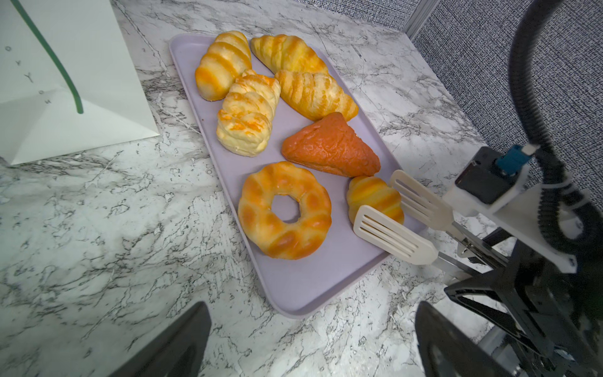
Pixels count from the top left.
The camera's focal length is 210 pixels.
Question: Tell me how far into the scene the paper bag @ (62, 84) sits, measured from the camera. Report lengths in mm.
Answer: 172 millimeters.

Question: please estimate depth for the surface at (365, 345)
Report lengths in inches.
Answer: 8.6 inches.

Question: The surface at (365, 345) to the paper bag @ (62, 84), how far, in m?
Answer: 0.349 meters.

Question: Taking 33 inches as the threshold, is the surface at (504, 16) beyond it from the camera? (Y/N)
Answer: N.

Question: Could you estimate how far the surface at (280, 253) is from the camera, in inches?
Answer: 8.0 inches.

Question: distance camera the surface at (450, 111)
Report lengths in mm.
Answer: 547 millimeters.

